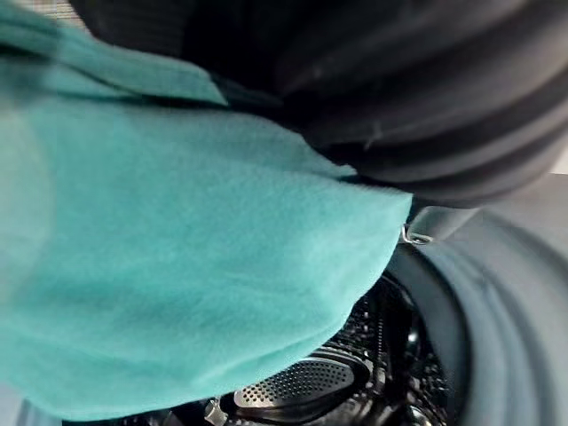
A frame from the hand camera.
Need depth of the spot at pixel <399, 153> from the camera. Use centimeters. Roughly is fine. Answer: ~6 centimeters.
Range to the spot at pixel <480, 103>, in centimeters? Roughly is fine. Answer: ~5 centimeters.
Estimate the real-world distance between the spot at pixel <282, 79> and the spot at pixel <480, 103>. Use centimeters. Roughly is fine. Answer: ~4 centimeters.
